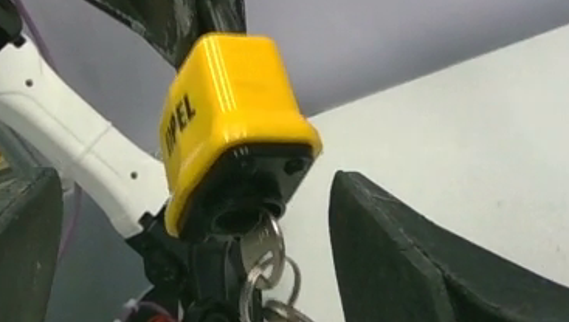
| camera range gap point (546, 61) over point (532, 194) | 5 inches |
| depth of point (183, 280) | 25 inches |
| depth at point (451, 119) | 30 inches |
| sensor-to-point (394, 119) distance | 32 inches |
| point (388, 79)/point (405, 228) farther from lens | point (388, 79) |
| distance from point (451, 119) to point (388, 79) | 6 inches |
